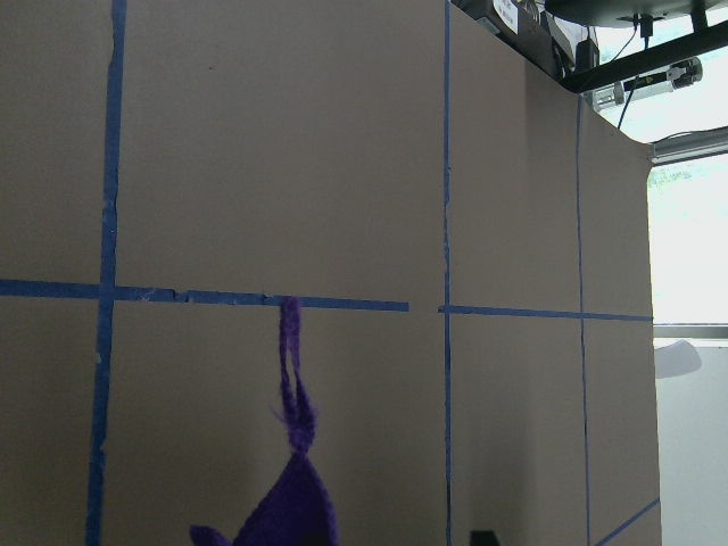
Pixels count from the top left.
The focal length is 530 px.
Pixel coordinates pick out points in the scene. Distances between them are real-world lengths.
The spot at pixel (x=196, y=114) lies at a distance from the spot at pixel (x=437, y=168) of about 318 millimeters.
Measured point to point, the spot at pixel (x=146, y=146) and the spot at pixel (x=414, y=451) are 408 millimeters apart.
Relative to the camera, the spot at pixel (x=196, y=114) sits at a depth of 417 millimeters.
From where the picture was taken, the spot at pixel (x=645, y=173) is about 1243 millimeters away.
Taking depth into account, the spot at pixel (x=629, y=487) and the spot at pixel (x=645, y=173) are 703 millimeters apart.
